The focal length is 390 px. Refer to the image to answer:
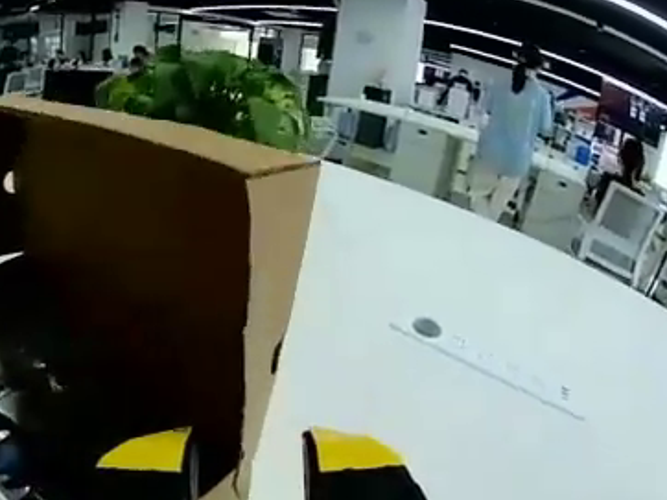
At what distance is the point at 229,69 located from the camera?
0.526 metres

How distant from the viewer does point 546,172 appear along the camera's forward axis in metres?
2.544

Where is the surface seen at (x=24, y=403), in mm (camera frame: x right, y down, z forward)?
(-207, 108, 190)

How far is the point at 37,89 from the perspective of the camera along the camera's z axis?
3.539m

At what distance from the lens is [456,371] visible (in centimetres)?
41.6

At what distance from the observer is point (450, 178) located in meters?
3.330

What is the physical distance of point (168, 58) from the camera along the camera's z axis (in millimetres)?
509

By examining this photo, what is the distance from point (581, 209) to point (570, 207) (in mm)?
92

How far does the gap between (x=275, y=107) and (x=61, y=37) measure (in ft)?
22.071

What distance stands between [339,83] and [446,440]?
5.619 m

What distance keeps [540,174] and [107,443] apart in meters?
3.005

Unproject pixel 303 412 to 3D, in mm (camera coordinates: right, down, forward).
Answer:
(-23, 144, 325)

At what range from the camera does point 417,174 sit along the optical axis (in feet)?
10.220

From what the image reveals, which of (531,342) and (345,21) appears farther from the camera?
(345,21)

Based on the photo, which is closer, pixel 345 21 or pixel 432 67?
pixel 345 21

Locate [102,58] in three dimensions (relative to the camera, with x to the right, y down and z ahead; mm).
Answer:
(-3677, -3315, 5089)

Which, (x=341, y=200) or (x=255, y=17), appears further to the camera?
(x=255, y=17)

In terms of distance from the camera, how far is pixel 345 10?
193.94 inches

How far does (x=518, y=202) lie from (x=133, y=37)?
6067mm

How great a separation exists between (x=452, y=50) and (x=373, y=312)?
6.771m

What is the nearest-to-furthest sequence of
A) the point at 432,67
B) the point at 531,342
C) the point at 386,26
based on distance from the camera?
the point at 531,342
the point at 386,26
the point at 432,67

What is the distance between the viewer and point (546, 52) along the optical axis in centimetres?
496.7

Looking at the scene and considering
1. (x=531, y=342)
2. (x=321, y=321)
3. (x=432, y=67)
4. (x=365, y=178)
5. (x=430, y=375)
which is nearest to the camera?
(x=430, y=375)
